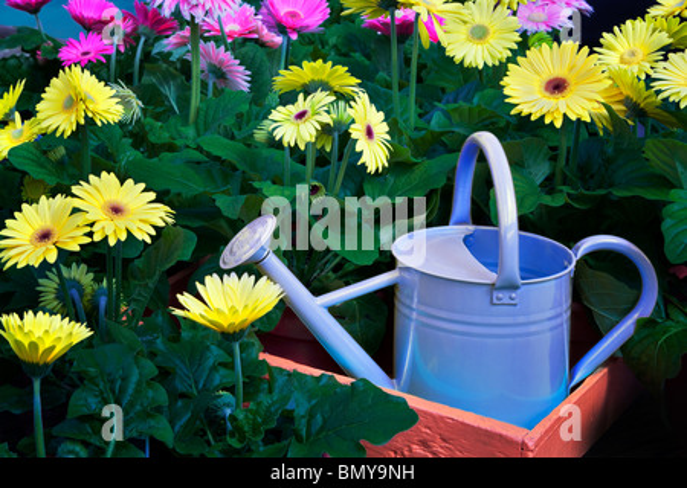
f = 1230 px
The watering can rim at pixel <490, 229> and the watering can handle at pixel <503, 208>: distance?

16.6cm

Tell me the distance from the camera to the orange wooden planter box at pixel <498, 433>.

107.6cm

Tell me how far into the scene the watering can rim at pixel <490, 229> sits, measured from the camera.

124.9cm

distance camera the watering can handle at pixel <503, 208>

108.4cm

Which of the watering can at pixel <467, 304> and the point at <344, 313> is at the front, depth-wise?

the watering can at pixel <467, 304>

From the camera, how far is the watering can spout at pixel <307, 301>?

114.4cm

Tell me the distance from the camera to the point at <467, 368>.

113.9cm

